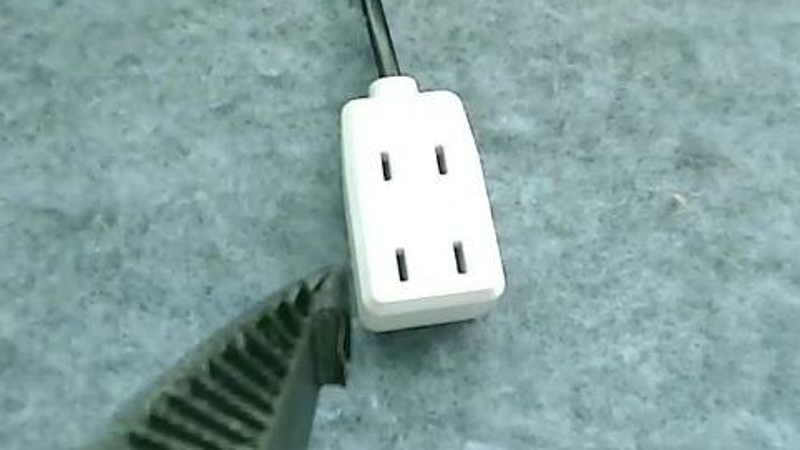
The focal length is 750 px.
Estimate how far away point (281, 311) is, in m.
0.11
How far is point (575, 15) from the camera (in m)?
0.20
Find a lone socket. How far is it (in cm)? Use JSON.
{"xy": [417, 211], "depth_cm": 15.6}
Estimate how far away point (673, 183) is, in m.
0.18
